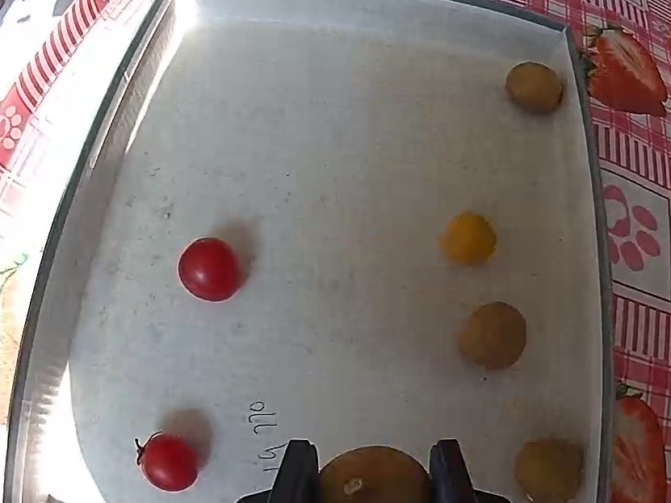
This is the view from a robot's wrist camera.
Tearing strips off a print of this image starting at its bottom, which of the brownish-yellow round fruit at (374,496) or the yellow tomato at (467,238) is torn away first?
the brownish-yellow round fruit
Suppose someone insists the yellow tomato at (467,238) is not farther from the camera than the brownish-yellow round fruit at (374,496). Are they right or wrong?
wrong
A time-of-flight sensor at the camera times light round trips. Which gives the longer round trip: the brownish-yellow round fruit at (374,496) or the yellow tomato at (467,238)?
the yellow tomato
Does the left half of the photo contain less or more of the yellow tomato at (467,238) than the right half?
less
